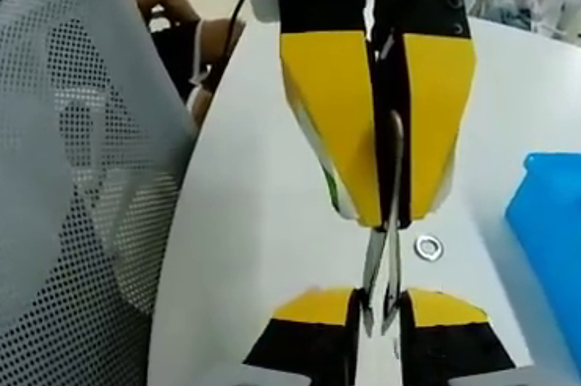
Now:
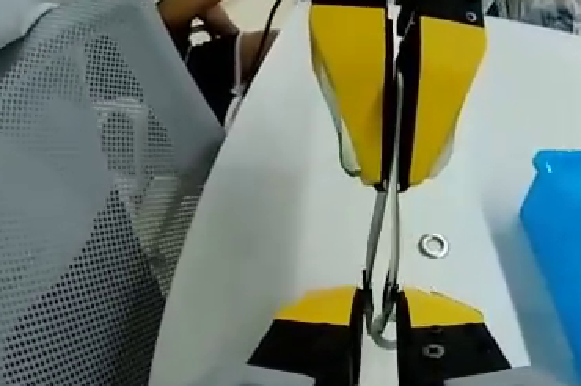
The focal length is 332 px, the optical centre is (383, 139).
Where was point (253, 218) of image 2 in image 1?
[237, 223]
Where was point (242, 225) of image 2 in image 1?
[226, 230]
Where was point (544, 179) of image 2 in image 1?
[532, 180]
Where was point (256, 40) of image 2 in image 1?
[217, 28]
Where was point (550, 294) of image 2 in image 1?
[541, 290]
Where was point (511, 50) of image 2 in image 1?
[480, 49]
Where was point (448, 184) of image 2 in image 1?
hidden
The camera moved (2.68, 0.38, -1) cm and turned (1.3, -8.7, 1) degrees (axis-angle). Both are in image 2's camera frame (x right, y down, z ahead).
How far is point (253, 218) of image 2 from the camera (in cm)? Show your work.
Same point in image 1: (237, 223)
Lens distortion: too large to triangulate
Estimated depth: about 20.3 cm
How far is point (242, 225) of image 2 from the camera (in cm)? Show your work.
Same point in image 1: (226, 230)
Lens distortion: too large to triangulate
Estimated depth: about 19.7 cm
